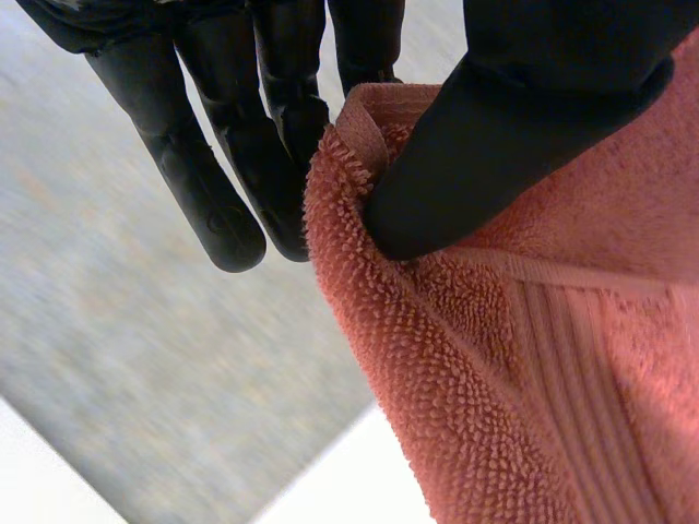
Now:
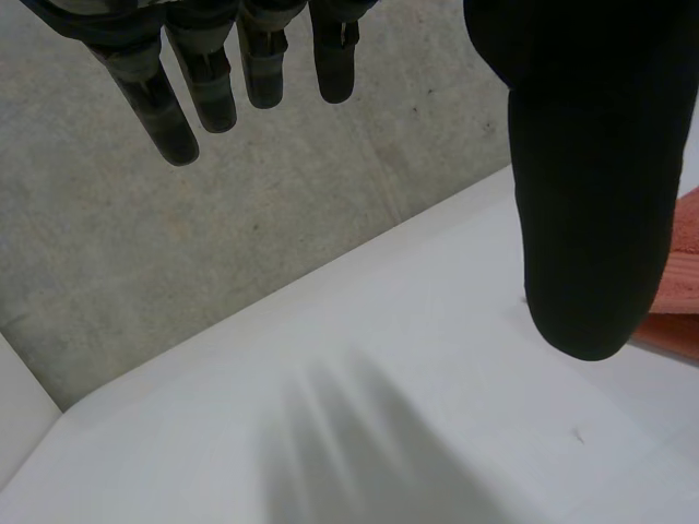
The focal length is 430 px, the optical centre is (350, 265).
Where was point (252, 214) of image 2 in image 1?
[319, 361]
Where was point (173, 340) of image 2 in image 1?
[275, 492]
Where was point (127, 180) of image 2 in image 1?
[209, 363]
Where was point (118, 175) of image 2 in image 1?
[201, 361]
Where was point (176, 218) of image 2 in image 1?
[256, 384]
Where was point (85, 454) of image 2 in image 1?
out of view
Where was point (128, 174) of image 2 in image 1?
[209, 357]
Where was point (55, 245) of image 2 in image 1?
[161, 435]
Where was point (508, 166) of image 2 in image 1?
hidden
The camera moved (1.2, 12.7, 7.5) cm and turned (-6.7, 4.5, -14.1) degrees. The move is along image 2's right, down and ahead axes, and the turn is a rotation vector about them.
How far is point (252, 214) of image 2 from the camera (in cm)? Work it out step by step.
Same point in image 1: (319, 361)
Lens distortion: small
Without the rotation = (319, 361) rotated by (6.7, -4.5, 14.1) degrees = (270, 296)
Parallax in y = 296 − 214 = 82 px
Pixels from centre = 296 − 265 = 31 px
Depth = (focal length × move down − pixels from centre × move ahead) / parallax = (430 × 12.7 − 31 × 7.5) / 82 = (5461 − 232.5) / 82 = 5228.5 / 82 = 63.8 cm
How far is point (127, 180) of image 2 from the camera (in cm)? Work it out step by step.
Same point in image 1: (209, 363)
Lens distortion: small
Without the rotation = (209, 363) rotated by (6.7, -4.5, 14.1) degrees = (159, 272)
Parallax in y = 272 − 180 = 92 px
Pixels from centre = 272 − 265 = 7 px
Depth = (focal length × move down − pixels from centre × move ahead) / parallax = (430 × 12.7 − 7 × 7.5) / 92 = (5461 − 52.5) / 92 = 5408.5 / 92 = 58.8 cm
